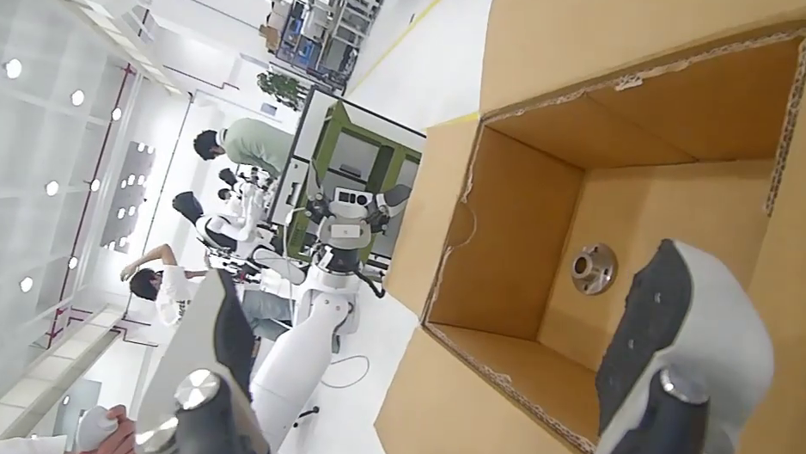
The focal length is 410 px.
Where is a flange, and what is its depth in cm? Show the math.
Position in the image: (591, 266)
Edges: (594, 244), (594, 295)
Apparent span = 295 - 244 = 51 px
Actual span: about 5.5 cm
Distance = focal length * actual span / apparent span = 410 * 5.5 / 51 = 44.2 cm
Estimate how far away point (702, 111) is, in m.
0.273
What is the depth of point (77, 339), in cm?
528.7
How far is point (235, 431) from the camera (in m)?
0.074
